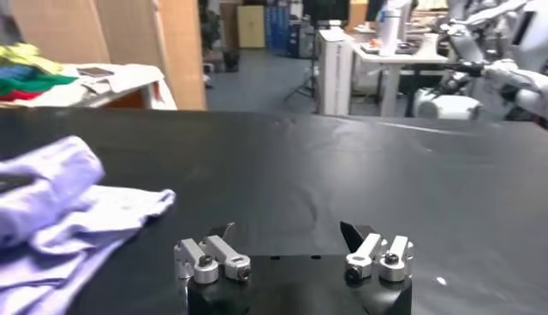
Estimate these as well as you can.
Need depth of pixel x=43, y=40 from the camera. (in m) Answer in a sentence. Pixel x=43, y=40 is at a depth of 1.993 m.
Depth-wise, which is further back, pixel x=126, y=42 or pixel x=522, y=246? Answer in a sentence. As for pixel x=126, y=42 and pixel x=522, y=246, the farther away is pixel x=126, y=42.
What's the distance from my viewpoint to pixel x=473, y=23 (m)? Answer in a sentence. The distance between the lens and pixel x=473, y=23 is 2.106 m.
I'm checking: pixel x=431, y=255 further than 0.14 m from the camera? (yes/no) Yes
